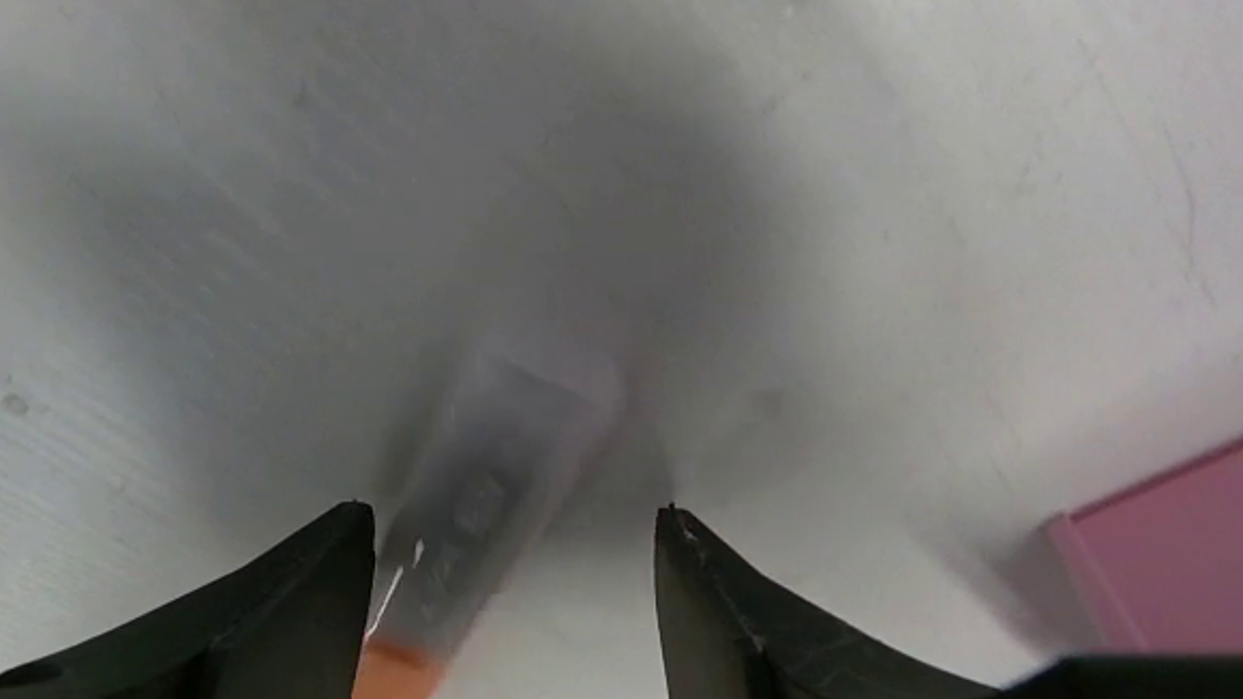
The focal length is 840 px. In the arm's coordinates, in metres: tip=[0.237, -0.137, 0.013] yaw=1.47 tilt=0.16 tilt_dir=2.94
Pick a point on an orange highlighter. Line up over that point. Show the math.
Orange highlighter: pixel (530, 412)
Spot straight below the gripper: (511, 504)
Gap right in the image ≈ 0.004 m
Gap up in the image ≈ 0.021 m
Image right, in the arm's axes = (cos(yaw), sin(yaw)) = (cos(1.47), sin(1.47)) = (0.101, 0.995)
Image up, in the arm's axes = (-sin(yaw), cos(yaw)) = (-0.995, 0.101)
Move = gap right × image right + gap up × image up = 0.004 × (0.101, 0.995) + 0.021 × (-0.995, 0.101) = (-0.020, 0.006) m
Target = tip + move = (0.237, -0.137) + (-0.020, 0.006) = (0.217, -0.131) m
Length of the move = √((-0.020)² + 0.006²) = 0.021 m
Lined up before moving (within 0.02 m)? 0.021 ≥ 0.02, so no
